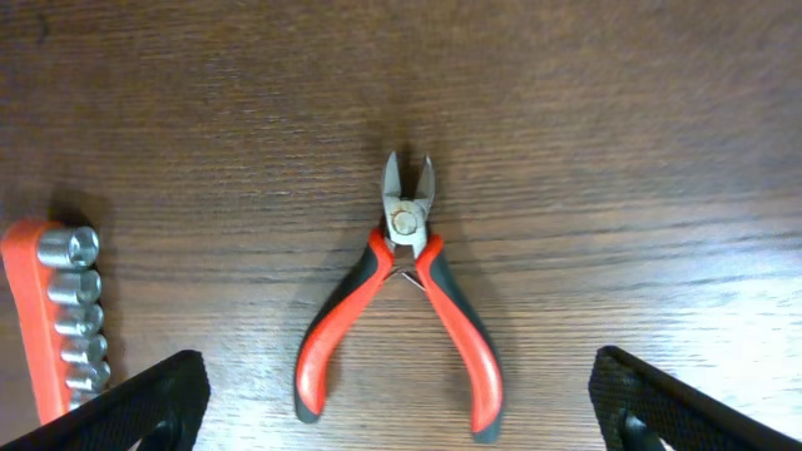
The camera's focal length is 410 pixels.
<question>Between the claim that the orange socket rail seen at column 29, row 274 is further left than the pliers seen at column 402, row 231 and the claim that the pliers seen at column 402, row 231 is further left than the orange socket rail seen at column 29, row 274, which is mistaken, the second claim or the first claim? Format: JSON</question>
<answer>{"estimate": "the second claim"}</answer>
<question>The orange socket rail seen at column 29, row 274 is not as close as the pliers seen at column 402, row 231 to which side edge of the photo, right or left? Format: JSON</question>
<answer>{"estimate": "right"}</answer>
